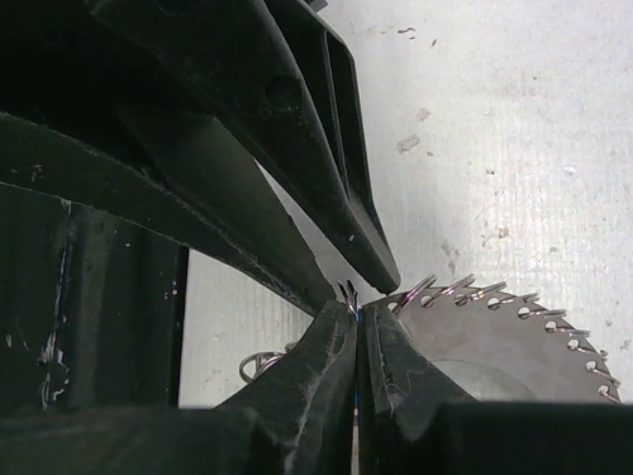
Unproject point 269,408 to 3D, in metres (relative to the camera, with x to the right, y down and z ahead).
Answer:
(-0.007, 0.024, 0.077)

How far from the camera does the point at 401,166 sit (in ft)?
0.867

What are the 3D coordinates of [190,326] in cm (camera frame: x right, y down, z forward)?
(-6.0, 4.3, 26.9)

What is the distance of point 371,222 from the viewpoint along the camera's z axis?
0.170 metres

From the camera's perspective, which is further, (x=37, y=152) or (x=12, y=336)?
(x=12, y=336)

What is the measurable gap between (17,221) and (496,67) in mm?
259

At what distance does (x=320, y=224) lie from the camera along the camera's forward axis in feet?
0.481

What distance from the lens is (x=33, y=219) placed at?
0.299 m

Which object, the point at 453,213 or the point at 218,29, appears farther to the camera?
the point at 453,213

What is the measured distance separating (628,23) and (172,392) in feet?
0.927

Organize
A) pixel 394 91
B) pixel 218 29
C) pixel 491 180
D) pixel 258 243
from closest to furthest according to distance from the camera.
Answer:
pixel 218 29
pixel 258 243
pixel 491 180
pixel 394 91

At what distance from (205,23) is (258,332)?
0.182 meters

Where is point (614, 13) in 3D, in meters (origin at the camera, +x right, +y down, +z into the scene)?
(0.147, -0.111, 0.259)

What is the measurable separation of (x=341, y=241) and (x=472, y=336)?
0.070 metres

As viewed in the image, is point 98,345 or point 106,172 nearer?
point 106,172

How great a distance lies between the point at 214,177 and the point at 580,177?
18.0 centimetres

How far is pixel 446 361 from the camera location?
19.2 centimetres

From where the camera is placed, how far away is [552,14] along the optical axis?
266mm

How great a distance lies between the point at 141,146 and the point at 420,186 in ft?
0.530

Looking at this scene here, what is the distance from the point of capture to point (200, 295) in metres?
0.271

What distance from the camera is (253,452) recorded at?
4.2 centimetres

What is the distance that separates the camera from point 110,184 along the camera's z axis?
0.417ft

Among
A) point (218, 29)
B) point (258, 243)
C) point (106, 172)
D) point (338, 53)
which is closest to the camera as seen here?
point (218, 29)
